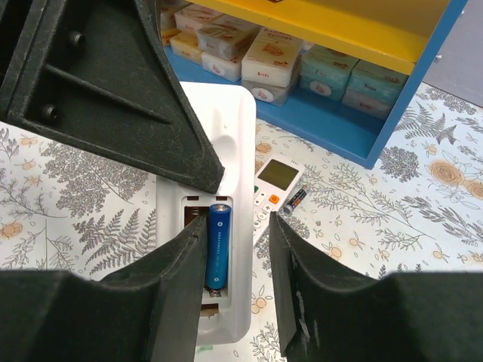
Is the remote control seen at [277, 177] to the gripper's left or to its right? right
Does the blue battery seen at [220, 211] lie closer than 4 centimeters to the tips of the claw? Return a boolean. true
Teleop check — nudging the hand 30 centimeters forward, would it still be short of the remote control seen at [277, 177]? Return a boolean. false
